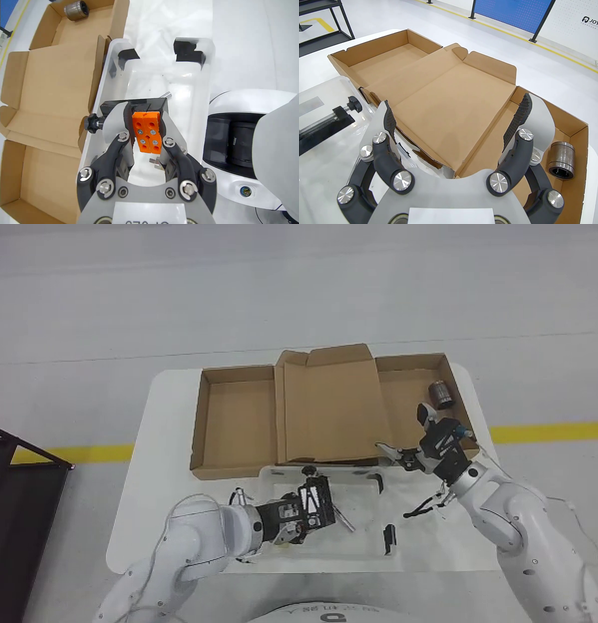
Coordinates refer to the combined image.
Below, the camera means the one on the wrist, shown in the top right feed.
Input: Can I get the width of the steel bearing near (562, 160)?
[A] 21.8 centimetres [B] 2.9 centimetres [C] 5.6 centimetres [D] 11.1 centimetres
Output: C
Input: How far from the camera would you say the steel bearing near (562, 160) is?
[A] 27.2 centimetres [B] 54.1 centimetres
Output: A
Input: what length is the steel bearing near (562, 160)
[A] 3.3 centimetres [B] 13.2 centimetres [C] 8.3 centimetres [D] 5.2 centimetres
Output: C
